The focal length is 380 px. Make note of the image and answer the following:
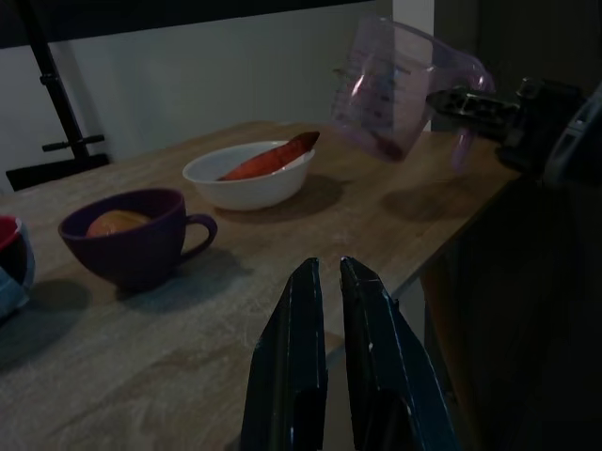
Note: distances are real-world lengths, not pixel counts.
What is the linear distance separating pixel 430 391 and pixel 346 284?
35 millimetres

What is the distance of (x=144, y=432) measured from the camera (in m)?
0.198

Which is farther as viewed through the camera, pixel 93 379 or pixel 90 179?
pixel 90 179

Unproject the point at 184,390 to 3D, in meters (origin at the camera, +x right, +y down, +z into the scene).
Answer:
(-0.070, 0.098, 0.220)

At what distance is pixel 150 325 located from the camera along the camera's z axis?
27.8 cm

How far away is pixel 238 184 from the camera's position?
398 millimetres

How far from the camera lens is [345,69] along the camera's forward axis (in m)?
0.369

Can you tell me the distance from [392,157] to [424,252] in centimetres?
10.7

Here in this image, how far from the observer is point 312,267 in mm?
100

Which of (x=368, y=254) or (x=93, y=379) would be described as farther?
(x=368, y=254)

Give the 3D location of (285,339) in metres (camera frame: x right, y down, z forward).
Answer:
(-0.003, 0.023, 0.074)

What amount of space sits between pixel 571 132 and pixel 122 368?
0.342 metres

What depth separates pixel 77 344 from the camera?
26.8 cm

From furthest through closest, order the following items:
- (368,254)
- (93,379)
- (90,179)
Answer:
1. (90,179)
2. (368,254)
3. (93,379)

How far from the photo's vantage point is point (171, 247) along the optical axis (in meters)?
0.308

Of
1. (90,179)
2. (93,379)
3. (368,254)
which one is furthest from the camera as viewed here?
(90,179)

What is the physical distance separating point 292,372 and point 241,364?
0.183 meters

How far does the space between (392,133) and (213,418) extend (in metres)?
0.283

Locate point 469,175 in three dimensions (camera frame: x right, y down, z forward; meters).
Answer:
(0.206, -0.061, 0.465)

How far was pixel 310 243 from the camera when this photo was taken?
1.177 ft

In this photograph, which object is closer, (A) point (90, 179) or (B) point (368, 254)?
(B) point (368, 254)

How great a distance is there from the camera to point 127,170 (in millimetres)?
697

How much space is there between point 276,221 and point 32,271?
22.6 cm
